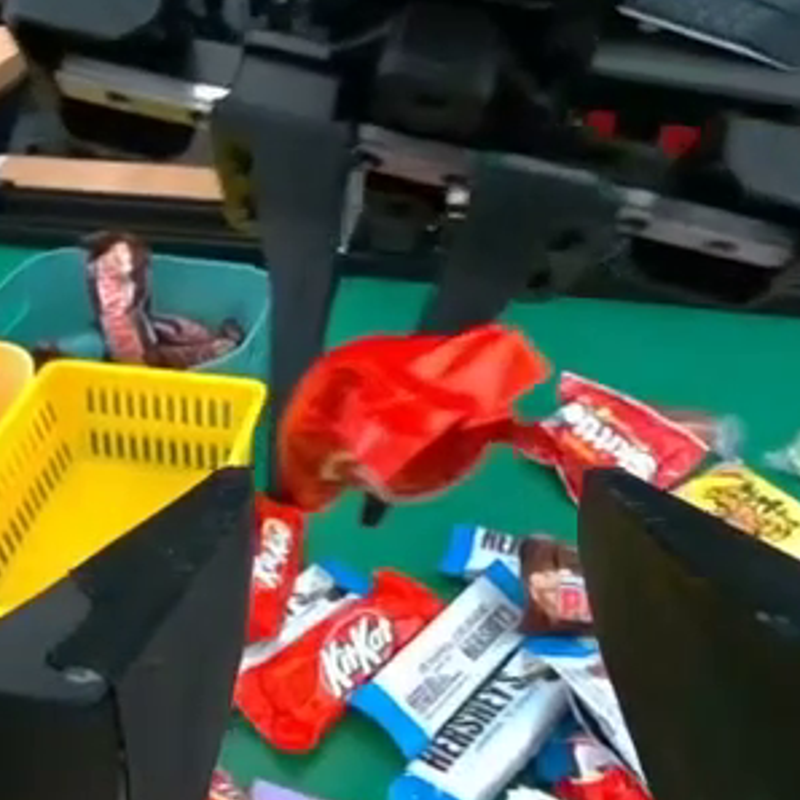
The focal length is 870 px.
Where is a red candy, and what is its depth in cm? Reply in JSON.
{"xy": [293, 688], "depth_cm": 32.7}
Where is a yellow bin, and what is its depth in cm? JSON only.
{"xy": [116, 433], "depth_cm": 43.9}
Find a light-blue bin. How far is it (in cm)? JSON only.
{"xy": [33, 312], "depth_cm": 51.7}
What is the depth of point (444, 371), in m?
0.133
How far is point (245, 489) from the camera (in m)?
0.097
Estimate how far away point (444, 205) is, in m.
0.211
